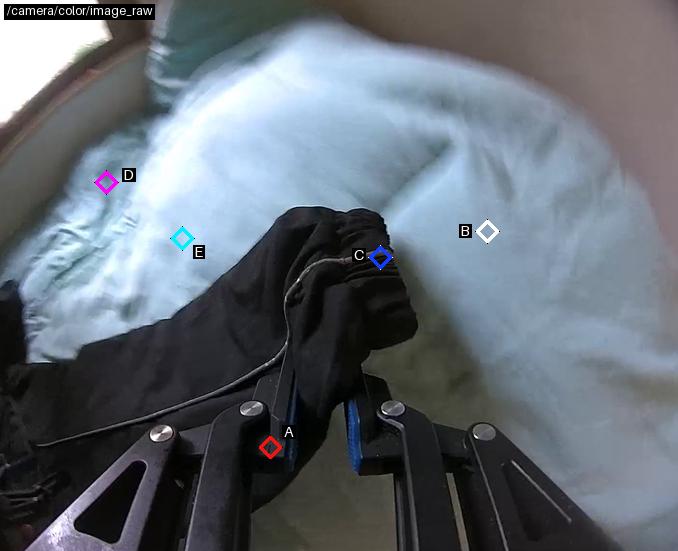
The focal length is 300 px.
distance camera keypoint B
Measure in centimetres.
roughly 11.5 centimetres

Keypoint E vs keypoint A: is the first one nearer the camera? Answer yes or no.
no

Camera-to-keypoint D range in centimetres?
roughly 43.5 centimetres

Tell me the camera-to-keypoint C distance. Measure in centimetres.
roughly 10.3 centimetres

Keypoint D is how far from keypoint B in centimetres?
roughly 62.8 centimetres

